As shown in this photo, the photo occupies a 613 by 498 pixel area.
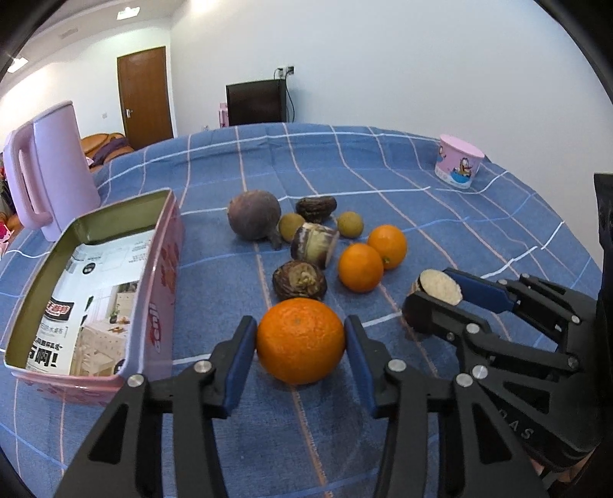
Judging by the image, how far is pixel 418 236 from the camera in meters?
0.229

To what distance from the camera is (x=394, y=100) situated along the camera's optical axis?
0.935 meters

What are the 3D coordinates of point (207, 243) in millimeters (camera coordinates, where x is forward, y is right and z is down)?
(213, -89, -18)

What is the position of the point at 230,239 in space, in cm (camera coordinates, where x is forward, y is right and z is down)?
(21.8, -6.6, -2.1)

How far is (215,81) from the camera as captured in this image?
74.46 inches

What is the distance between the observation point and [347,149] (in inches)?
15.31

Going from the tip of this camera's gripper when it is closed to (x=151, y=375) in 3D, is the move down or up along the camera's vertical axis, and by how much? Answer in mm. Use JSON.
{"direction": "down", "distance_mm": 24}

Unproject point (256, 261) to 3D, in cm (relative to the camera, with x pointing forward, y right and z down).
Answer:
(19.5, -3.7, -0.1)

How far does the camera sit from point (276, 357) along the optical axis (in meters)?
0.100

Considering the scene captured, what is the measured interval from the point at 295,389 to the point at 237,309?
0.227 ft

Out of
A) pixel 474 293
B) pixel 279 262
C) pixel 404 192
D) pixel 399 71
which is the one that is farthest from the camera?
pixel 399 71

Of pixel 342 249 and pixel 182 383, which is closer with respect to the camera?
pixel 182 383

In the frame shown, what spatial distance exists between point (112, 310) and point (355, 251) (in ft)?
0.666

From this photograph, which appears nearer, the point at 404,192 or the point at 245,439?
the point at 245,439

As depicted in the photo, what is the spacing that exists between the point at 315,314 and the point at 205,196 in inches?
9.77

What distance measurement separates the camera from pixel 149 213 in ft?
0.712

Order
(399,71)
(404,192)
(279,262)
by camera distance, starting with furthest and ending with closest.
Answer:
(399,71)
(404,192)
(279,262)

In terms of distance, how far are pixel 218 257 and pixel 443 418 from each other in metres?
0.196

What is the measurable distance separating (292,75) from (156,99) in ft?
10.134

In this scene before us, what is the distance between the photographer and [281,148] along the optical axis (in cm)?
36.7

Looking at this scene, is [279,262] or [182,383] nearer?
[182,383]

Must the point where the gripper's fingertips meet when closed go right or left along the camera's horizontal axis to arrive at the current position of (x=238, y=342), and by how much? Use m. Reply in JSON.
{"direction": "left", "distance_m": 0.026}

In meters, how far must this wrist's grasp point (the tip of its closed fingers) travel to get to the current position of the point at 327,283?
0.056

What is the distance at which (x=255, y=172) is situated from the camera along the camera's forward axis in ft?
1.121

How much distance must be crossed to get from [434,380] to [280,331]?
0.231 ft

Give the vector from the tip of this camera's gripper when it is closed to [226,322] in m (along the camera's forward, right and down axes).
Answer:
(0.019, -0.050, 0.006)

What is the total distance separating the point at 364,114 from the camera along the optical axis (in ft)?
3.631
